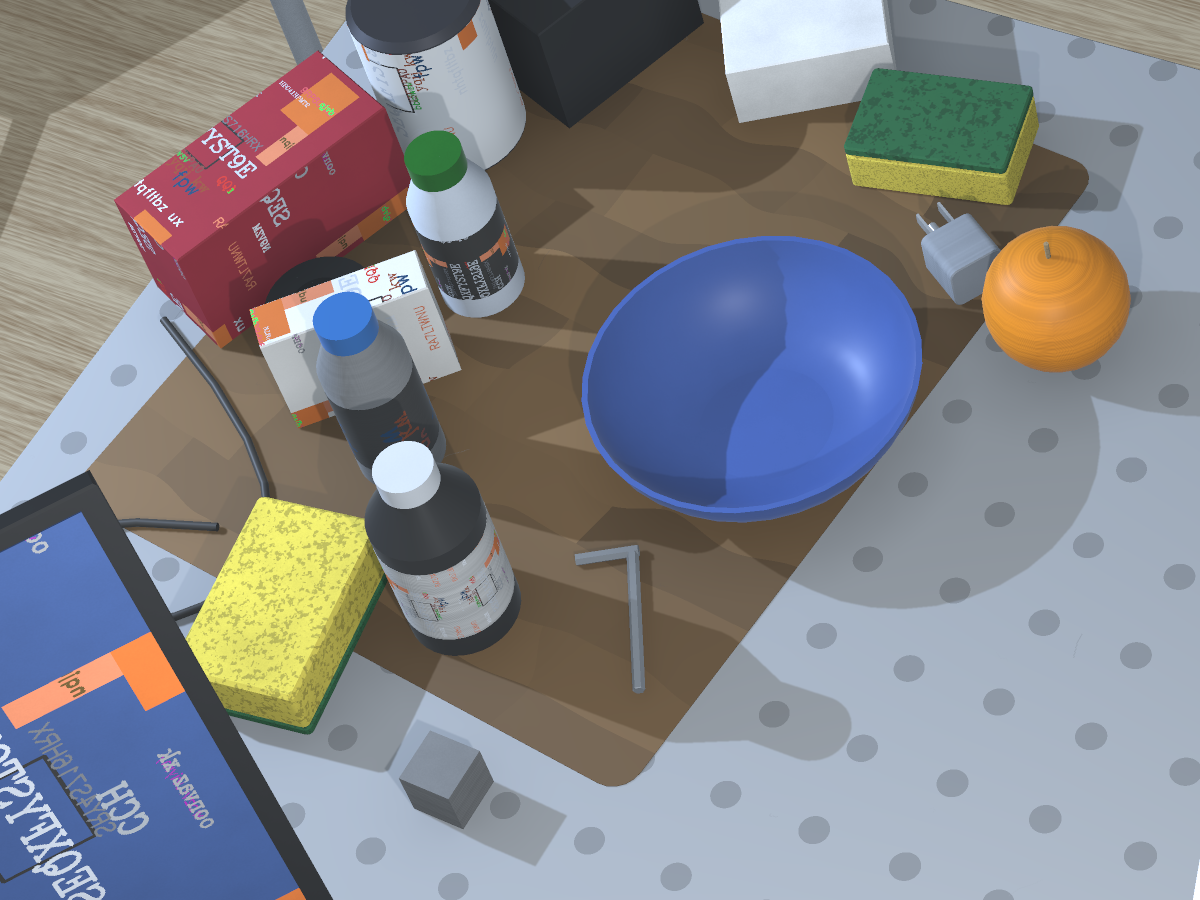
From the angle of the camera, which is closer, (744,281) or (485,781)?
(485,781)

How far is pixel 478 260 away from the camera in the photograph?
5.960ft

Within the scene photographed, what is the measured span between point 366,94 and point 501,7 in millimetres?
87

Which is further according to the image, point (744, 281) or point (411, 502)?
point (744, 281)

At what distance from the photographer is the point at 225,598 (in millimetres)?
1735

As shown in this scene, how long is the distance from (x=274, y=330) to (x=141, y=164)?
1559 millimetres

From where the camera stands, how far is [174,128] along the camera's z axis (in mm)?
3323

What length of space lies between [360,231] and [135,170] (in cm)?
144.9

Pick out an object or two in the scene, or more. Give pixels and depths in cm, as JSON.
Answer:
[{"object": "hex key", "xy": [633, 603], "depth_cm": 171.7}, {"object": "sponge", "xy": [942, 136], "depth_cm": 181.4}]

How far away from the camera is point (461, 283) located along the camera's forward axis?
6.002 feet

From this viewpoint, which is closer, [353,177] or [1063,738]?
[1063,738]

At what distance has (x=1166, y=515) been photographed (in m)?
1.69

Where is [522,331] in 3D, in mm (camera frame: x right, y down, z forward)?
(-41, -62, 1840)

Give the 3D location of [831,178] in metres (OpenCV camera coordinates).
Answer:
(0.122, -0.143, 1.856)

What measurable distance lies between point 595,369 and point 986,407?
19.5 centimetres

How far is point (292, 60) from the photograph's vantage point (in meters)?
3.34

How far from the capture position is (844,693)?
1667 millimetres

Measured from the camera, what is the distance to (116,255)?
3.24 metres
